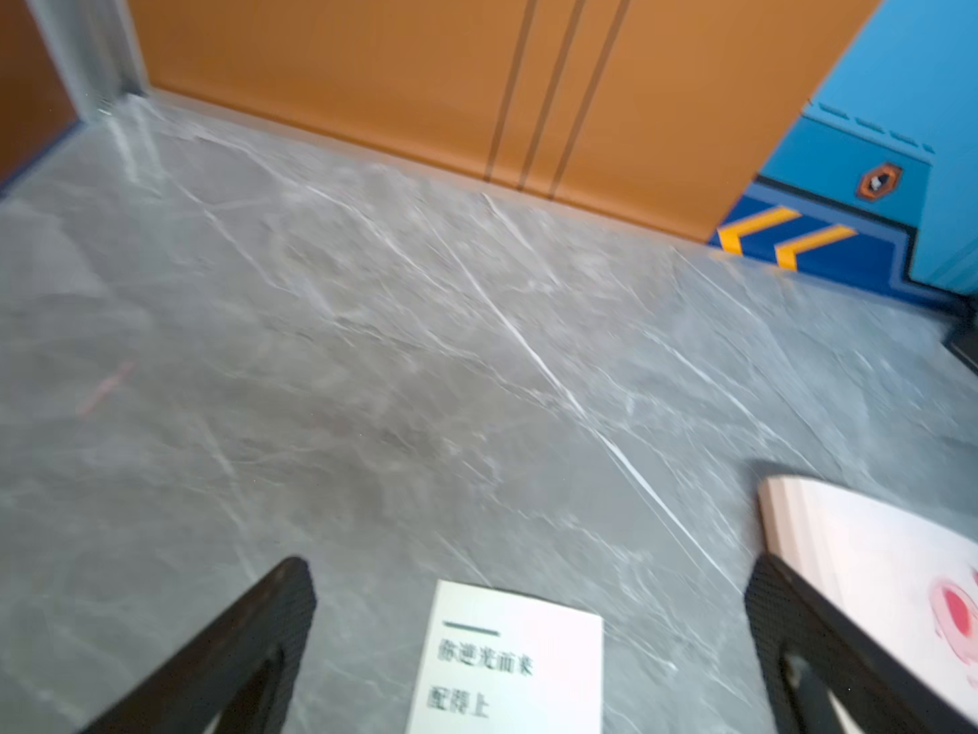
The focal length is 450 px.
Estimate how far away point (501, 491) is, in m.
0.27
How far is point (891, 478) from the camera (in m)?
0.38
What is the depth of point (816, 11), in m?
0.38
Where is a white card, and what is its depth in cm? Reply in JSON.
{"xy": [509, 673], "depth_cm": 22.0}
